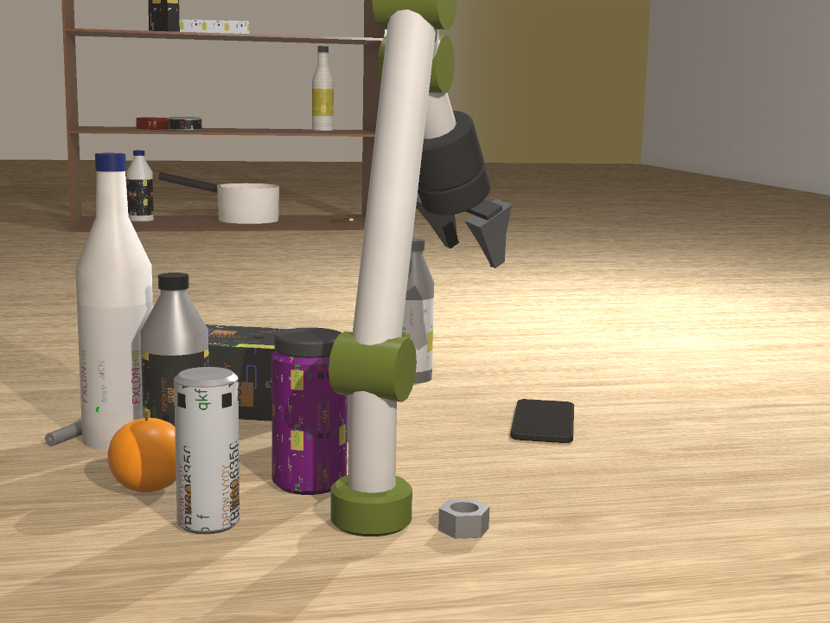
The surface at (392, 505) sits 93.4 cm from the camera.
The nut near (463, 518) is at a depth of 93.3 cm.
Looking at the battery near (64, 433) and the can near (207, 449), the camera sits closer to the can.
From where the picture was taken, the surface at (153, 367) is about 109.5 cm away.
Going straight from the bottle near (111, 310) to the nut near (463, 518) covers 42.9 cm.
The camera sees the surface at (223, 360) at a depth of 124.7 cm.
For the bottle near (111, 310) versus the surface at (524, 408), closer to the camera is the bottle near (111, 310).
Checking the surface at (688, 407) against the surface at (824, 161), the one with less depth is the surface at (688, 407).
